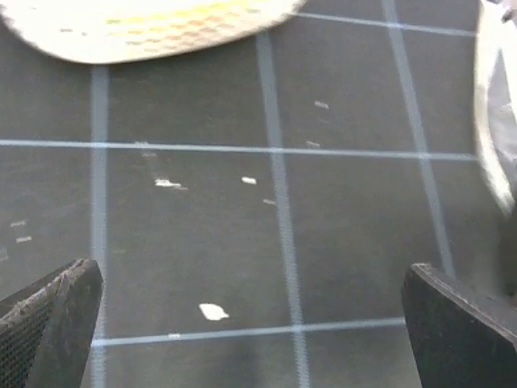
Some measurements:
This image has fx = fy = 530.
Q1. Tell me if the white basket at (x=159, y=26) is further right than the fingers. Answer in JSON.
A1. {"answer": false}

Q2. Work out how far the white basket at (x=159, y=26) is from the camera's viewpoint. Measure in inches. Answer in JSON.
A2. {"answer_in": 10.7}

